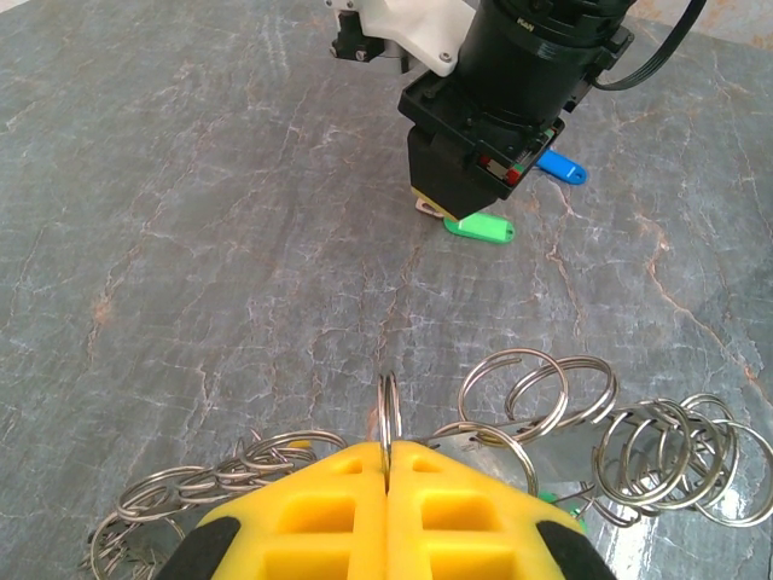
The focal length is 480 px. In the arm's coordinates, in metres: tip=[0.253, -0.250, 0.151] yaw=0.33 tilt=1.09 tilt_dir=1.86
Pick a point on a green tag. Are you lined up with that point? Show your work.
Green tag: pixel (481, 226)
Spot straight below the gripper: (366, 562)
Gap right in the picture ≈ 0.072 m
Gap up in the picture ≈ 0.194 m
Picture right, in the arm's axes = (cos(yaw), sin(yaw)) = (cos(0.33), sin(0.33)) = (0.946, 0.324)
Picture up, in the arm's axes = (-sin(yaw), cos(yaw)) = (-0.324, 0.946)
Move = gap right * picture right + gap up * picture up = 0.072 * (0.946, 0.324) + 0.194 * (-0.324, 0.946) = (0.005, 0.207) m
Target = tip + move = (0.253, -0.250) + (0.005, 0.207) = (0.258, -0.043) m
Distance to move = sqrt(0.005^2 + 0.207^2) = 0.207 m
Lined up (within 0.02 m)? 0.207 >= 0.02, so no
